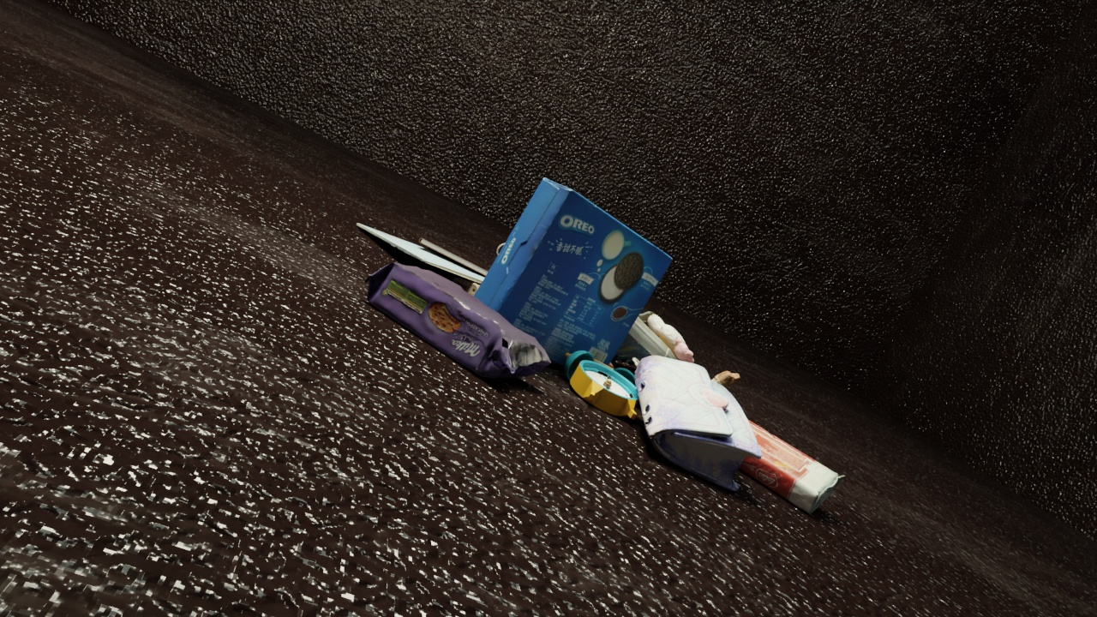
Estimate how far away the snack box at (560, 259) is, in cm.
99.4
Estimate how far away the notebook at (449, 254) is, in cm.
140.1
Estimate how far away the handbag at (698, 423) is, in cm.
89.6
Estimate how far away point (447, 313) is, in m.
0.832
